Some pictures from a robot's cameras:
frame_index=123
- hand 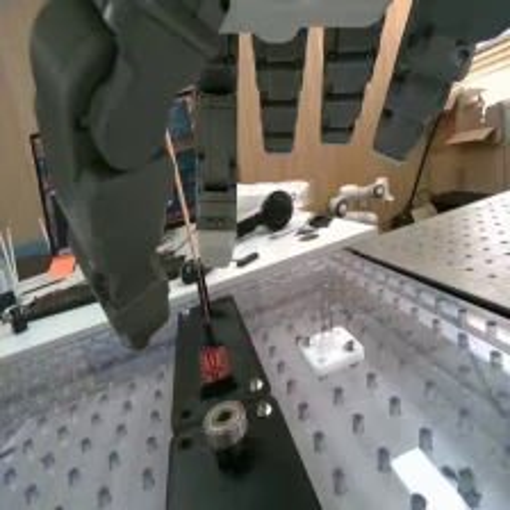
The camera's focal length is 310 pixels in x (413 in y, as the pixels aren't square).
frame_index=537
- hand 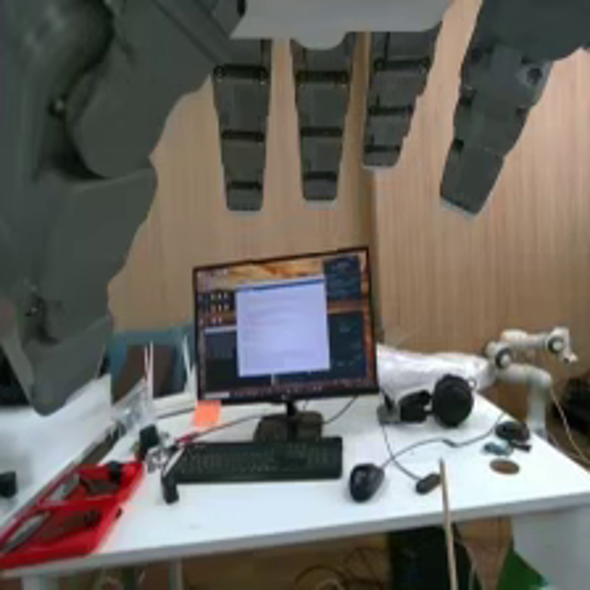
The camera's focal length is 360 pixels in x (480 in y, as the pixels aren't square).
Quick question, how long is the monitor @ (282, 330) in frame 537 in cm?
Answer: The overall length of the monitor @ (282, 330) in frame 537 works out to 52.5 centimetres.
